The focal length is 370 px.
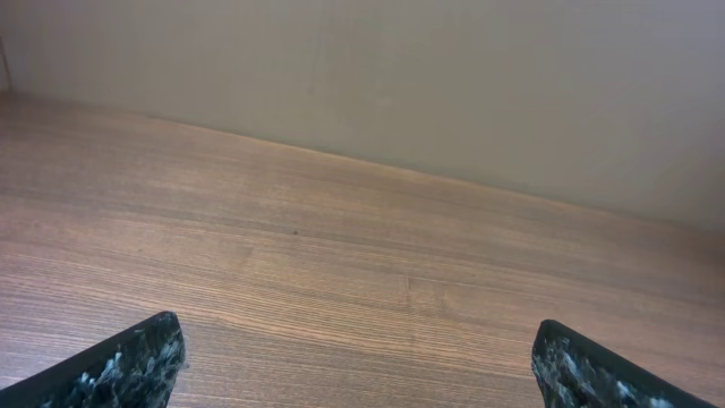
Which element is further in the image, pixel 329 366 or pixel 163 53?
pixel 163 53

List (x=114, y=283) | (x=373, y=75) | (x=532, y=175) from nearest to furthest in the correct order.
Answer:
(x=114, y=283), (x=373, y=75), (x=532, y=175)

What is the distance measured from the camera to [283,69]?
1.857 ft

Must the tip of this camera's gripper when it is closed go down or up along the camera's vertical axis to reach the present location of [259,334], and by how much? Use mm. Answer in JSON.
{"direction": "down", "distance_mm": 69}

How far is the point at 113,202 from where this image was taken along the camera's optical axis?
0.391m

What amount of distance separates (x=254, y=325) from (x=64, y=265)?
171 mm

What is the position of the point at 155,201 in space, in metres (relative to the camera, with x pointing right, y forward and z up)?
(-0.232, 0.408, 0.004)

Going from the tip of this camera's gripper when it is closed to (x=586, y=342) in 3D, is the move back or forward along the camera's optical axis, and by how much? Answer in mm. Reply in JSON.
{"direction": "back", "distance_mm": 18}

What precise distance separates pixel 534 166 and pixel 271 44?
18.83 inches

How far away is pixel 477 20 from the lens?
52.5cm

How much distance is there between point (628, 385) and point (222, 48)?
61.3 centimetres

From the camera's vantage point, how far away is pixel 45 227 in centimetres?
33.9

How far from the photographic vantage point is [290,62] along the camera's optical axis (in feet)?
1.840

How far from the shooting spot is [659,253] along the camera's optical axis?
564 mm

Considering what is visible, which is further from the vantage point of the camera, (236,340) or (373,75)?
(373,75)

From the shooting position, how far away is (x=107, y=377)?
68 millimetres

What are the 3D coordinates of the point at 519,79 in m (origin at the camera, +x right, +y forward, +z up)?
(0.241, 0.567, 0.194)

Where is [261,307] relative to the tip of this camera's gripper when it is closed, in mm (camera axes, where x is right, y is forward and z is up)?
(-87, 219, -54)

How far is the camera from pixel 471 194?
1.966ft

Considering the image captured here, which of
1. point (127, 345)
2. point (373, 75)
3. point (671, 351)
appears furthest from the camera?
point (373, 75)

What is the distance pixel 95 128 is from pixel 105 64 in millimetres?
118

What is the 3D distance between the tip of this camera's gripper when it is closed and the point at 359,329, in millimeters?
234

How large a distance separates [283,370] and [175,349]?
0.644 ft

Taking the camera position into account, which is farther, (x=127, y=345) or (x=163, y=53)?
(x=163, y=53)

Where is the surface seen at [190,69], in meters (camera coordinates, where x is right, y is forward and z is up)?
(-0.269, 0.568, 0.210)

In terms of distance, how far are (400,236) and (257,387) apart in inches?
9.78

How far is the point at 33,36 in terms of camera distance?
0.545 m
